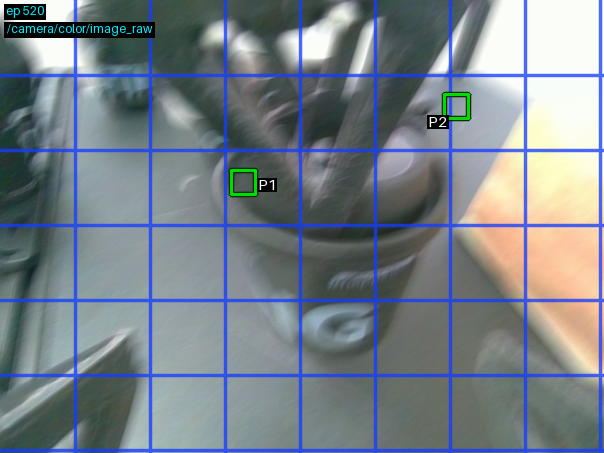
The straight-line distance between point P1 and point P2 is 0.56m.
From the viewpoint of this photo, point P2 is 0.59m away.
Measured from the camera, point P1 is 0.13m away.
